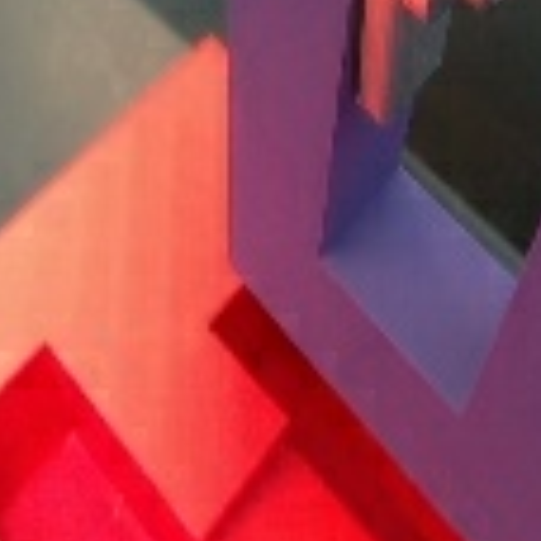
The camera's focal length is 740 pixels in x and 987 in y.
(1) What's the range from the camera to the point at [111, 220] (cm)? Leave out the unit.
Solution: 23.0
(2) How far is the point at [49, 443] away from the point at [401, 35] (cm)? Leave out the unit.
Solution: 16.2
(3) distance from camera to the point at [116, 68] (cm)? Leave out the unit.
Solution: 32.6
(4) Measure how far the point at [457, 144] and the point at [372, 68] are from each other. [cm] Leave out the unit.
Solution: 17.2
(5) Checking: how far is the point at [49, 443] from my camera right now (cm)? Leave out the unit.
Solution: 23.9
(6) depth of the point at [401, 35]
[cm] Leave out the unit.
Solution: 12.6
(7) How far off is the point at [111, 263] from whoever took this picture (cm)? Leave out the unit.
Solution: 22.3
